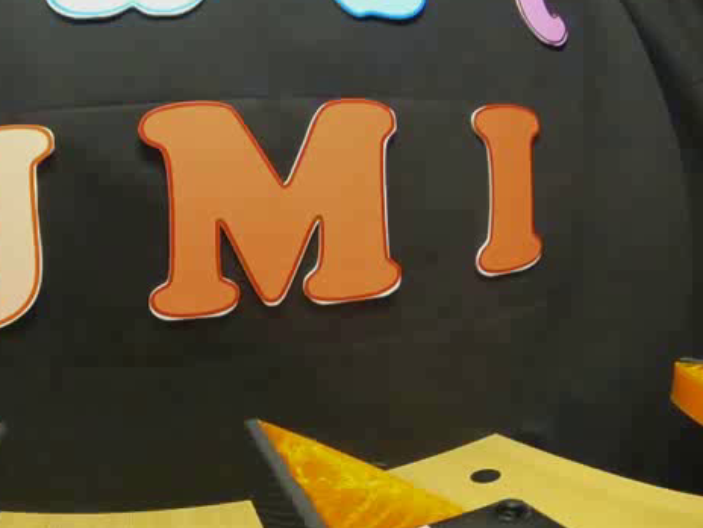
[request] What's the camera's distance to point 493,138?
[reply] 0.756 metres
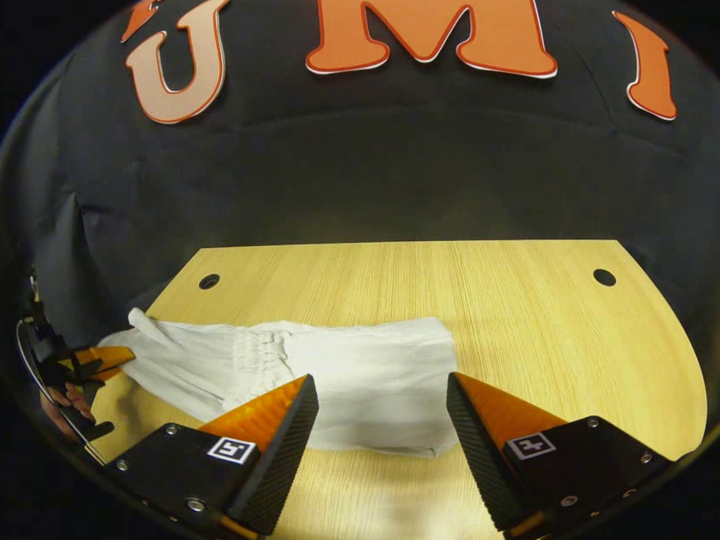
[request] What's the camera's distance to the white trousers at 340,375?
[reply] 0.328 metres
